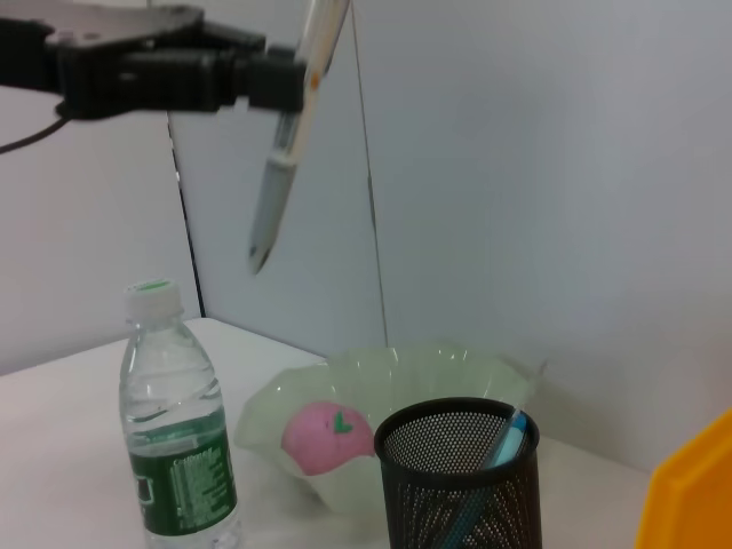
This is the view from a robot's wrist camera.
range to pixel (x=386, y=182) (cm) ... 62.7
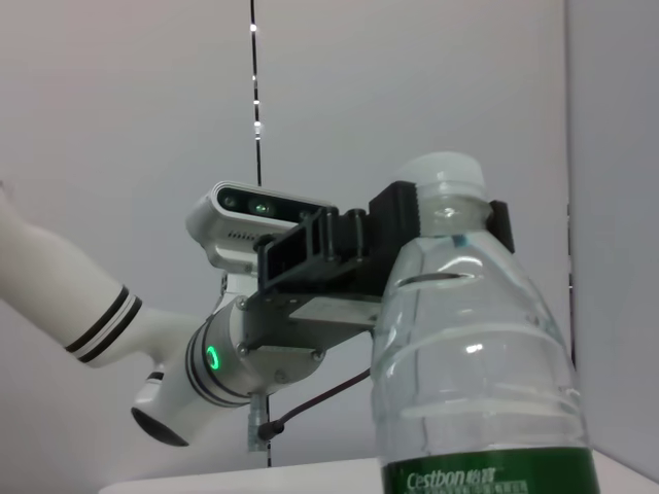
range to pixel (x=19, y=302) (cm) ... 41.7
